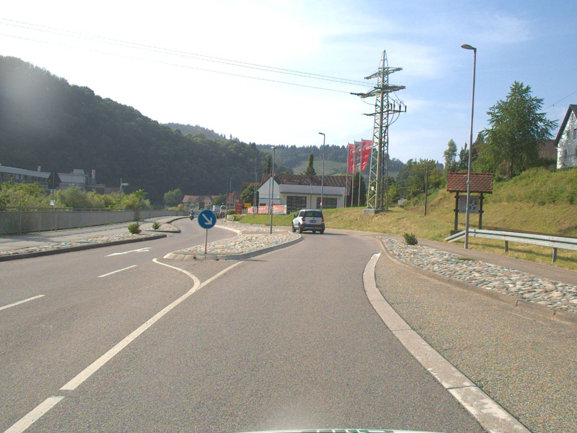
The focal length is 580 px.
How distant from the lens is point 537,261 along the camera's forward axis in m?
17.4

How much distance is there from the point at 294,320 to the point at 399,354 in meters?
2.34

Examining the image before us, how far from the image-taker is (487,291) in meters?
10.8

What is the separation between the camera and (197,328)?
7728 mm

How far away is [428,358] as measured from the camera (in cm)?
614

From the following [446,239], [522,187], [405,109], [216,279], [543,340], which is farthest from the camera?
[522,187]

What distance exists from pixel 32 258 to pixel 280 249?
869 cm

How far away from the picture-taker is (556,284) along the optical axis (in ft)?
37.3

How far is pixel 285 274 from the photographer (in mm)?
14209

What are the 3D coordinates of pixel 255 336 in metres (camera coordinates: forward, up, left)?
(7.13, -1.40, 0.39)

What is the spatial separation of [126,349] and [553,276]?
1047 centimetres

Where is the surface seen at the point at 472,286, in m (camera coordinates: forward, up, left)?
(11.41, -1.33, -3.67)

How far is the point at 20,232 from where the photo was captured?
27793mm

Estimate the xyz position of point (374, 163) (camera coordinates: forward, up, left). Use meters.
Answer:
(49.95, 4.31, -7.43)

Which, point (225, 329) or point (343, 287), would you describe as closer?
point (225, 329)

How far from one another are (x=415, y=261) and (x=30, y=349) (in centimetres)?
1240

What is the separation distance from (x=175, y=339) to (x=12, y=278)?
747 centimetres

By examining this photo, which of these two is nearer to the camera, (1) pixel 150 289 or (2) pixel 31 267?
(1) pixel 150 289

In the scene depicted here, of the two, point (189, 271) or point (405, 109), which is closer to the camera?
point (189, 271)

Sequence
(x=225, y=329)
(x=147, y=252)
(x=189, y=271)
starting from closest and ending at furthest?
(x=225, y=329) → (x=189, y=271) → (x=147, y=252)

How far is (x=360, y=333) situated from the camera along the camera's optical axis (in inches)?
289

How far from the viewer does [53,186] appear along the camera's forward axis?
32563 mm

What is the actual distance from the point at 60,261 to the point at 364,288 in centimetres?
980
